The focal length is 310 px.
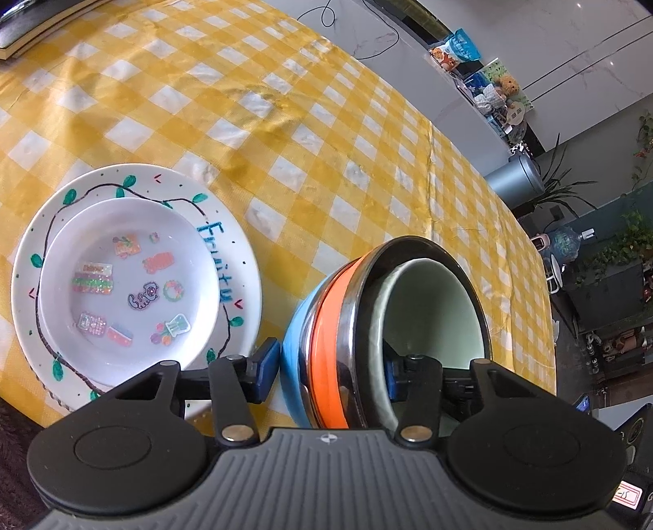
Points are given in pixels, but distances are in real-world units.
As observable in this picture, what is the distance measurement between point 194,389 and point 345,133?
299mm

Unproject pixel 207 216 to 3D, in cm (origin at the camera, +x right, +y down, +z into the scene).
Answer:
(-7.1, -3.3, 16.8)

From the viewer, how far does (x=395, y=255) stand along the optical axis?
0.451 ft

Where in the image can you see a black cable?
(398, 36)

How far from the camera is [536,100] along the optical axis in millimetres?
1237

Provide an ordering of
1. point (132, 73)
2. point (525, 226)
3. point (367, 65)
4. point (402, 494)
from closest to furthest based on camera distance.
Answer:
point (402, 494)
point (132, 73)
point (367, 65)
point (525, 226)

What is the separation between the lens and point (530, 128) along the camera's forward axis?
140.6 cm

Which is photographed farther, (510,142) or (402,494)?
(510,142)

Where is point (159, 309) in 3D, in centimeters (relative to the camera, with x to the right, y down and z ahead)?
(-8.6, 1.9, 13.9)

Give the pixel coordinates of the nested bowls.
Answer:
[391, 326]

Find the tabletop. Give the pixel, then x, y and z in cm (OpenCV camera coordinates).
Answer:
(326, 122), at (-0.1, -16.0, 29.6)

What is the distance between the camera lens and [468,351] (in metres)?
0.159

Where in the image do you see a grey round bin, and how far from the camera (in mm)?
(516, 181), 1307 mm

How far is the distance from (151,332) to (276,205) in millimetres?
130

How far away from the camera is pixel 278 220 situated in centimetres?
21.9

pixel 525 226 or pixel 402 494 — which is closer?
pixel 402 494

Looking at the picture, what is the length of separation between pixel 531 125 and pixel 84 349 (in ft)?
6.850

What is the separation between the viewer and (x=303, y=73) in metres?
0.307

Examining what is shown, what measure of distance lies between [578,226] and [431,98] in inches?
65.80

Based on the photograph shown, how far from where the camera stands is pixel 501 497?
3.6 centimetres

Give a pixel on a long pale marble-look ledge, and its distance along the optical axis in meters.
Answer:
(461,122), 1.329 meters

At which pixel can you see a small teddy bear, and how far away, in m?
[508,85], 1.177 m

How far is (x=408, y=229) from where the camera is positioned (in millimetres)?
314
